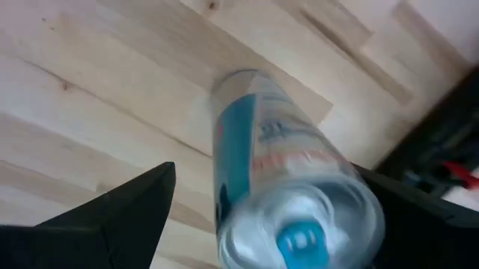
Compute the lateral displacement of the blue canned beverage at <300, 219> from the center of the fingertips.
right 9 mm
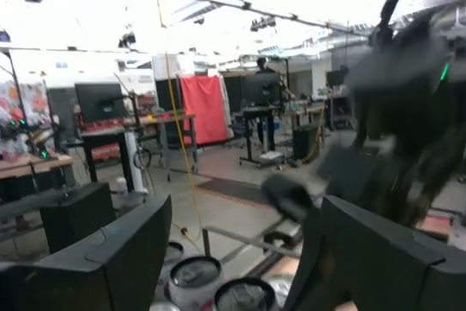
Compute the lateral displacement of the silver can at <197, 273> from the center of the fingertips.
A. left 36 mm B. right 36 mm
A
